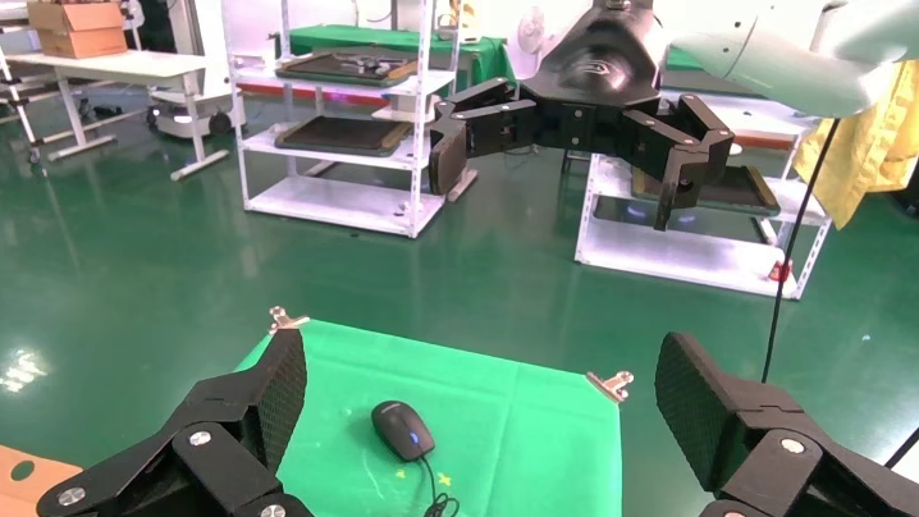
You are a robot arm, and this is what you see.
The mouse at column 402, row 429 appears at a camera distance of 0.75 meters.
In the real world, the longest dimension of the mouse at column 402, row 429 is about 0.09 meters.
The estimated depth of the box at column 71, row 31 from the camera is 2.77 meters.
The estimated width of the mouse at column 402, row 429 is 0.05 meters.
